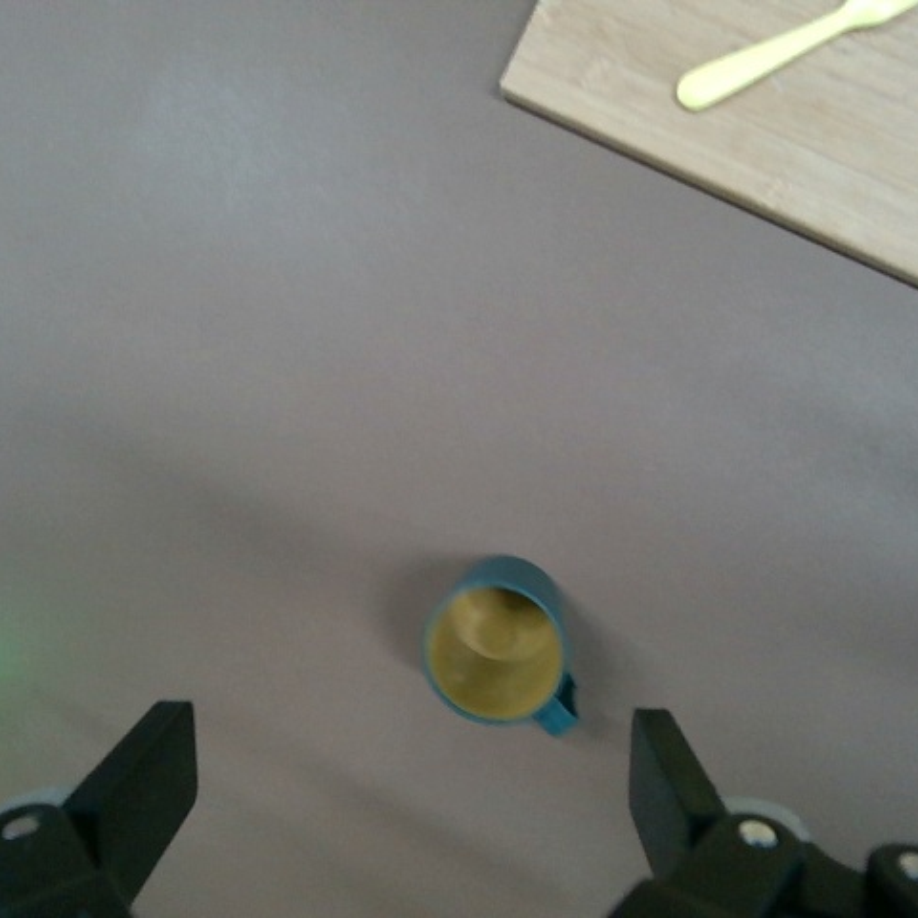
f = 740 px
Q: Told to pick the object farther left in the photo, which should the robot choose: the cup or the handle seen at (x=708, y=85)?
A: The cup.
Q: If the handle is tapped gently on its left side as the camera sees it, so it shifts a bit, are the cup and the handle closer together or further apart afterwards?
A: Further apart.
Q: After turning the picture upside down, would the handle end up nearer the top edge than the cup?
A: No.
